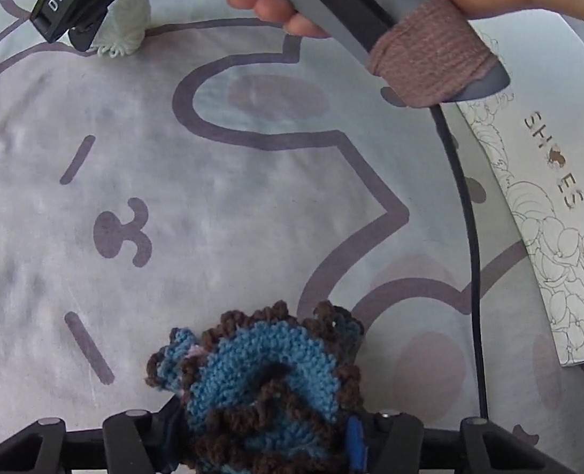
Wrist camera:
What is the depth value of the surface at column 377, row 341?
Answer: Roughly 18 centimetres from the viewpoint.
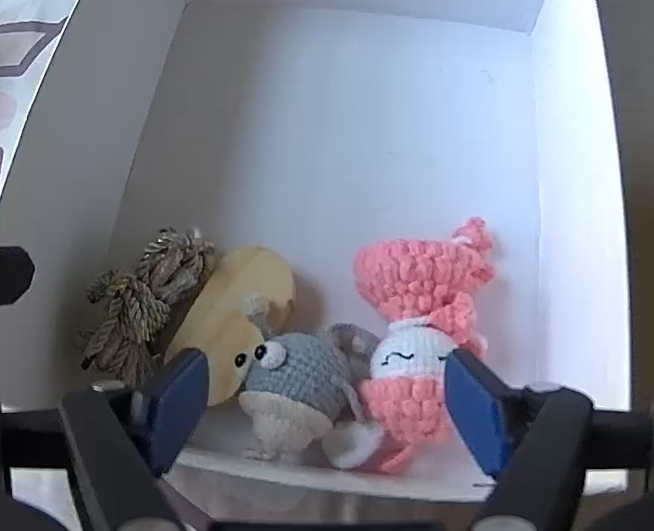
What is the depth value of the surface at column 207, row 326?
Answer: Roughly 30 centimetres from the viewpoint.
